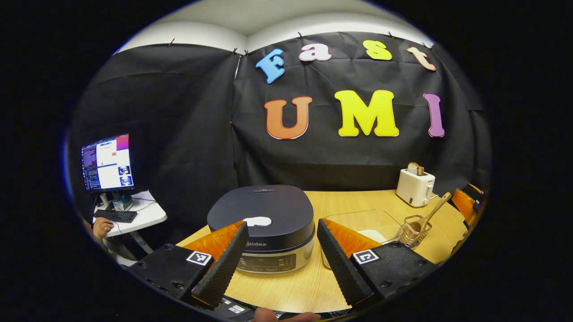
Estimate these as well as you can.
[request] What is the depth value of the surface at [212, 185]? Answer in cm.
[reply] 89.0 cm
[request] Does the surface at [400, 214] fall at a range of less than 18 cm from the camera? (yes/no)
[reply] no
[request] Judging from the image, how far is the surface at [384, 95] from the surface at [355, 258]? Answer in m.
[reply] 0.787 m
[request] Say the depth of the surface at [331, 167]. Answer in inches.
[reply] 28.5 in
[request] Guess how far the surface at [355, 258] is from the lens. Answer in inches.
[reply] 2.3 in
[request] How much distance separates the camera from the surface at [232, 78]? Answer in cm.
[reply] 89.5 cm
